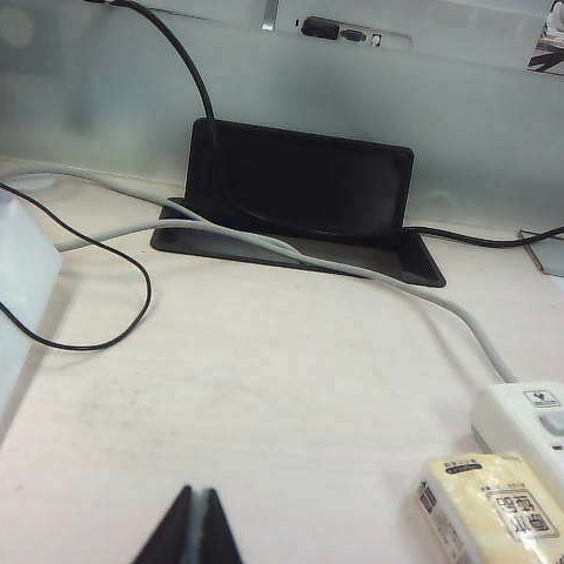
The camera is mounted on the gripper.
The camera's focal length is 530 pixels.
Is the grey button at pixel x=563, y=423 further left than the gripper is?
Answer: No
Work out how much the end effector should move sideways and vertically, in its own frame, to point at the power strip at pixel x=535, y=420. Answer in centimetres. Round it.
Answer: Right: 16 cm, down: 12 cm
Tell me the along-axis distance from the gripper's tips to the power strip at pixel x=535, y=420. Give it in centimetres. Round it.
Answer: 15 cm
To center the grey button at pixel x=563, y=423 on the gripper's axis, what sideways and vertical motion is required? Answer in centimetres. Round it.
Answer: Right: 18 cm, down: 13 cm
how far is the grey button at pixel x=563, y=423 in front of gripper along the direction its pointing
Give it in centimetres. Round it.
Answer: 15 cm
